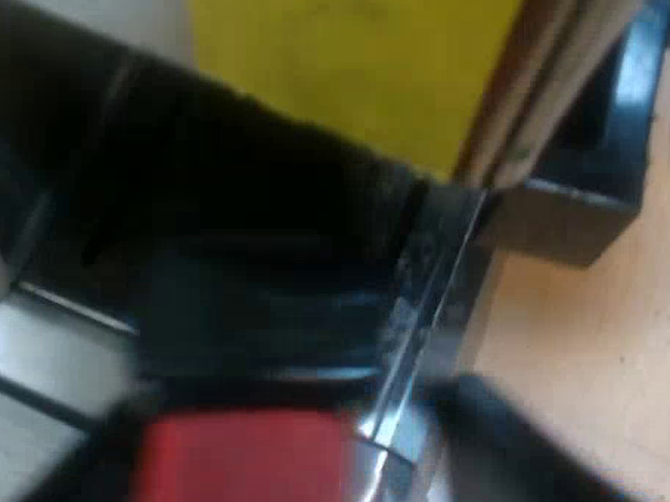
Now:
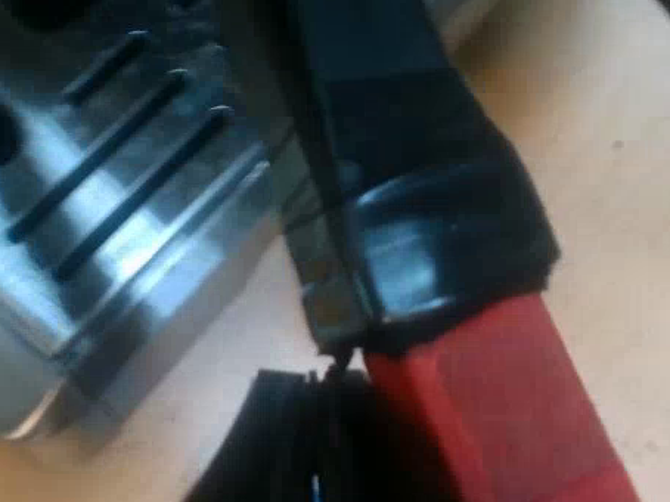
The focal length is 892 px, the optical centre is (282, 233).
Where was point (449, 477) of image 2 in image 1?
on the gripper
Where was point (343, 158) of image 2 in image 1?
moved
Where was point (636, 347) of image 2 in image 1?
out of view
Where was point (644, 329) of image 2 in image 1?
out of view
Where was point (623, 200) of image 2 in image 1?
out of view
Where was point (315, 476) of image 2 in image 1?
on the gripper
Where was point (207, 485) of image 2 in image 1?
on the gripper
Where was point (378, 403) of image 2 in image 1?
on the gripper
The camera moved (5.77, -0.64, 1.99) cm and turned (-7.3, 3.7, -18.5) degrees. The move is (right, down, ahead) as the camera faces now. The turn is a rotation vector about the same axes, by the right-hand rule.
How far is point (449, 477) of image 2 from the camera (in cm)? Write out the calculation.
Match in image 1: it moves with the camera, so can't triangulate
Estimated depth ≈ 8.8 cm
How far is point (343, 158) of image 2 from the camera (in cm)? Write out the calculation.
Match in image 1: it moved, so can't triangulate
Estimated depth ≈ 9.9 cm
